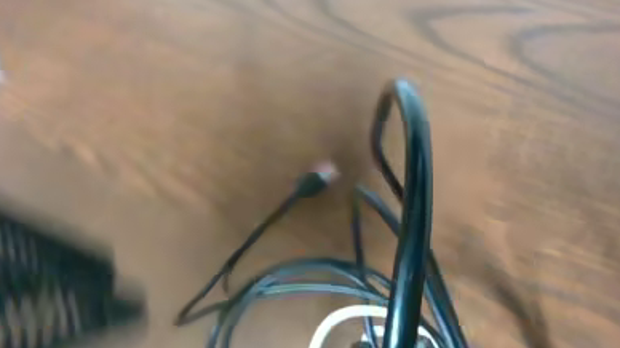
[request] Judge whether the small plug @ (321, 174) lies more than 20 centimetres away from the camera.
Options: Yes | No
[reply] Yes
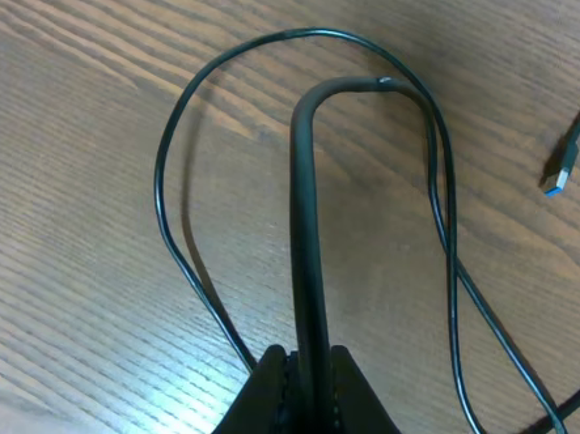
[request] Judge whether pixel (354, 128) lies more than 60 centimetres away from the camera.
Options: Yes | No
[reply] No
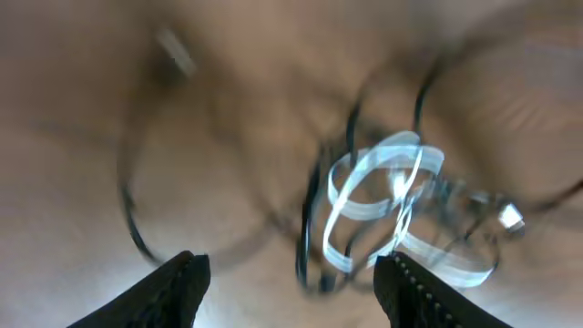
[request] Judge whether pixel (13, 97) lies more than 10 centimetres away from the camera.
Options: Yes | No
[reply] Yes
